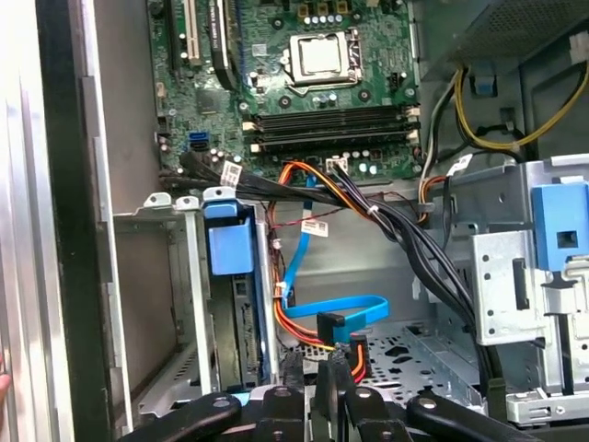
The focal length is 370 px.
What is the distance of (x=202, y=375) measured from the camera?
202 millimetres

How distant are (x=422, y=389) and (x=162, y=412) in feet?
0.533

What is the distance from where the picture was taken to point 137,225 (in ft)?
0.912

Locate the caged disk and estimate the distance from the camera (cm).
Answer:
(231, 250), 20.0 cm

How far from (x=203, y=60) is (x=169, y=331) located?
0.815ft

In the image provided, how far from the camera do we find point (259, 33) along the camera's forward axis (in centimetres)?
33.9

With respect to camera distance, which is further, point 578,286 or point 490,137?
point 490,137

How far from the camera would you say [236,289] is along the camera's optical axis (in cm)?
20.7

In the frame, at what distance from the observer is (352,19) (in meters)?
0.340

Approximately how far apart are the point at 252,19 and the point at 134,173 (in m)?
0.184

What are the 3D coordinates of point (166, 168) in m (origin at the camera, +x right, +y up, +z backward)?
(-0.114, 0.051, -0.327)

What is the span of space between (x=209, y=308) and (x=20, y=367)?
0.286 meters

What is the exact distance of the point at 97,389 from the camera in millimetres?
182

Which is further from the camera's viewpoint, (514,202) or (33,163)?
(33,163)

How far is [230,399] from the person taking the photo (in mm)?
109

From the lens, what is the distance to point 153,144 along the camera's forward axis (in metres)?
0.325

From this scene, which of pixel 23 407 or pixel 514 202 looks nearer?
pixel 514 202

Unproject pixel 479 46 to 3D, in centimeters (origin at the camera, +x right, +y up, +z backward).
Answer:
(14.7, 14.2, -28.6)
